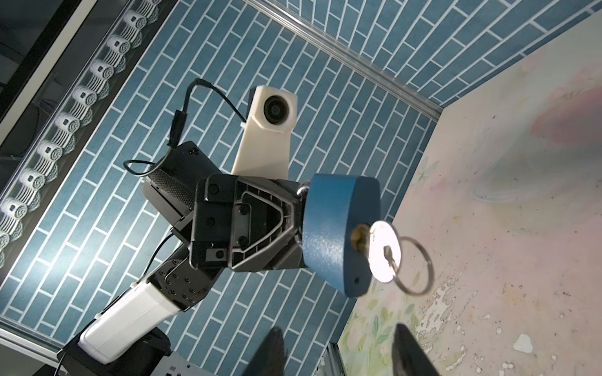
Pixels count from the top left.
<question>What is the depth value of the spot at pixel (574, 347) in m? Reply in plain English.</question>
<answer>The distance from the camera to the spot at pixel (574, 347) is 0.202 metres.</answer>
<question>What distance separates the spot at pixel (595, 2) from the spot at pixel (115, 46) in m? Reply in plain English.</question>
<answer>As the crow flies, the spot at pixel (595, 2) to the spot at pixel (115, 46) is 1.049 metres.</answer>
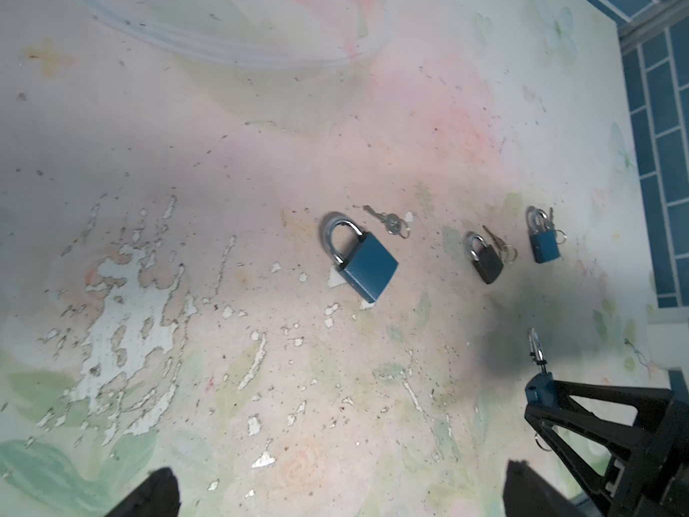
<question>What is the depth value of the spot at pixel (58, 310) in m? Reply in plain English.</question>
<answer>The distance from the camera to the spot at pixel (58, 310) is 0.192 metres.</answer>
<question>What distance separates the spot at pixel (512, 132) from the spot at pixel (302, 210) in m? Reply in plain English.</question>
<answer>As the crow flies, the spot at pixel (512, 132) to the spot at pixel (302, 210) is 0.323 metres.</answer>
